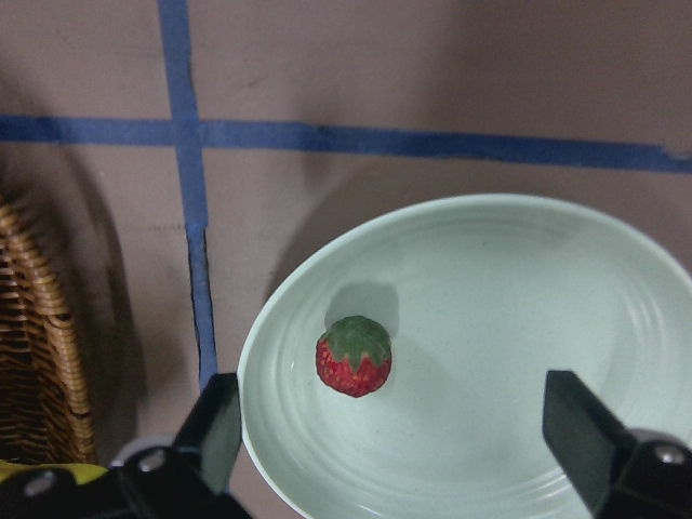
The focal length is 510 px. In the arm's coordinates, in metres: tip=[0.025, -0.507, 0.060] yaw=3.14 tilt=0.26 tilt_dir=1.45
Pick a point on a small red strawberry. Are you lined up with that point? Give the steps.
Small red strawberry: at (354, 350)
Spot straight below the gripper: (389, 296)
Error right in the picture ~ -0.014 m
Error up in the picture ~ -0.011 m
Picture right, in the arm's axes = (cos(yaw), sin(yaw)) = (cos(3.14), sin(3.14)) = (-1.000, 0.002)
Picture up, in the arm's axes = (-sin(yaw), cos(yaw)) = (-0.002, -1.000)
Move = error right * picture right + error up * picture up = -0.014 * (-1.000, 0.002) + (-0.011) * (-0.002, -1.000) = (0.014, 0.011) m
Target = tip + move = (0.025, -0.507) + (0.014, 0.011) = (0.039, -0.496) m
Length of the move = sqrt(0.014**2 + 0.011**2) = 0.018 m
Lined up (within 0.02 m)? 0.018 < 0.02, so yes
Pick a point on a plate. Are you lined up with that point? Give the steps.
Plate: at (493, 291)
Spot straight below the gripper: (389, 296)
Error right in the picture ~ 0.042 m
Error up in the picture ~ 0.001 m
Picture right, in the arm's axes = (cos(yaw), sin(yaw)) = (cos(3.14), sin(3.14)) = (-1.000, 0.002)
Picture up, in the arm's axes = (-sin(yaw), cos(yaw)) = (-0.002, -1.000)
Move = error right * picture right + error up * picture up = 0.042 * (-1.000, 0.002) + 0.001 * (-0.002, -1.000) = (-0.042, -0.001) m
Target = tip + move = (0.025, -0.507) + (-0.042, -0.001) = (-0.017, -0.508) m
Length of the move = sqrt((-0.042)**2 + (-0.001)**2) = 0.042 m
Lined up (within 0.02 m)? 0.042 >= 0.02, so no
